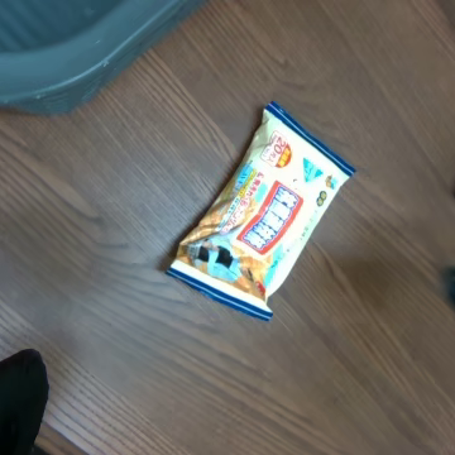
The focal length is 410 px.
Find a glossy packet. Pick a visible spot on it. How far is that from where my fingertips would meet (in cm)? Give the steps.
Where the fingertips would meet: at (250, 374), depth ≈ 9.5 cm
Glossy packet: at (240, 250), depth ≈ 45.5 cm
Forward = object depth − fingertip depth = 45.5 − 9.5 = 36.0 cm
Right of the fingertips ≈ -1.5 cm
Down from the fingertips ≈ -1.0 cm
Distance = √(forward² + right² + down²) = √(36.0² + (-1.5)² + (-1.0)²) = 36.0 cm
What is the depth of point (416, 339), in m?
0.584
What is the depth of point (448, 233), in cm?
60.0
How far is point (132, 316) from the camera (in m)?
0.437
